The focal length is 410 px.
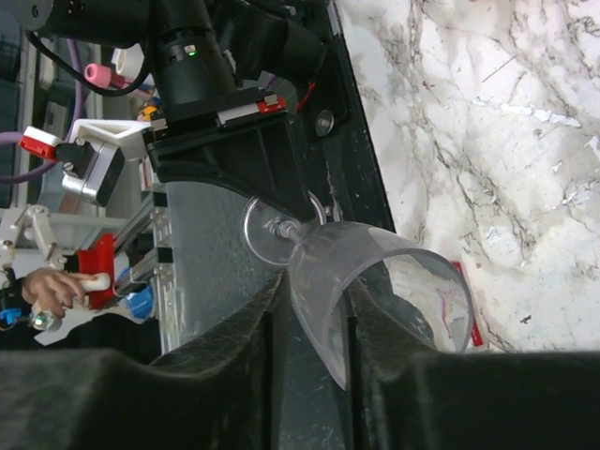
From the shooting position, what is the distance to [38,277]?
0.878 meters

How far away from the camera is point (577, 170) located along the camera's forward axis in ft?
0.868

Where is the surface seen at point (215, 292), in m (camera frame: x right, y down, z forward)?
(-0.132, 0.105, 0.650)

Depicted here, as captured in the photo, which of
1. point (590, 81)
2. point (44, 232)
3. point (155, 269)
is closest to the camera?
point (590, 81)

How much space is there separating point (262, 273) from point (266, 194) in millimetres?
256

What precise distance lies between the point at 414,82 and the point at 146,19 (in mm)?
234

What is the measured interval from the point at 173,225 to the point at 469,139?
605mm

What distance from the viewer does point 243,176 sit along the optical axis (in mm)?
303

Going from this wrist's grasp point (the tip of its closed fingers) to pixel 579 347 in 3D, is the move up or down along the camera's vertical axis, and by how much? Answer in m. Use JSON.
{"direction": "down", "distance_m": 0.062}

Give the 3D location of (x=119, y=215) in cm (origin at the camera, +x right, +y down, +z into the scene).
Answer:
(-91.8, -5.0, 214.7)

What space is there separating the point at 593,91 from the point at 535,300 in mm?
150

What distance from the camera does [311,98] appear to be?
0.486 m

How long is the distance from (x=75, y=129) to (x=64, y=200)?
195.6 cm

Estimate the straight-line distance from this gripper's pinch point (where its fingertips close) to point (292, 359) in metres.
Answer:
0.368

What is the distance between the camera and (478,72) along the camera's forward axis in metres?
0.327

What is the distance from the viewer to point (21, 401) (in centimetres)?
3.4

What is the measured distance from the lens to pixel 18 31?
2.094 metres

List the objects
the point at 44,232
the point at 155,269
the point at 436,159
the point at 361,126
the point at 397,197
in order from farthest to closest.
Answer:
the point at 44,232 > the point at 155,269 > the point at 361,126 > the point at 397,197 > the point at 436,159

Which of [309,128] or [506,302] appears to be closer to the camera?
[506,302]

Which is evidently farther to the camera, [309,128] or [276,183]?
[309,128]

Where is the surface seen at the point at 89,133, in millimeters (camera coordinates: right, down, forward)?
(-140, -61, 283)

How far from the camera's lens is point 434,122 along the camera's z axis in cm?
35.8

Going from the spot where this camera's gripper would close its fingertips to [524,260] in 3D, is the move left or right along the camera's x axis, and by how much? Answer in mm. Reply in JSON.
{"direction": "right", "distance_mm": 160}

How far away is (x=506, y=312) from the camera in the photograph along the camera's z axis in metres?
0.295

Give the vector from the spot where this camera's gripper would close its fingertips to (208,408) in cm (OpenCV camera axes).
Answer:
(-1.9, 0.6, -9.1)

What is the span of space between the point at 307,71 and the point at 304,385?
1.181 ft

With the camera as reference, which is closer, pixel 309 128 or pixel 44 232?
pixel 309 128
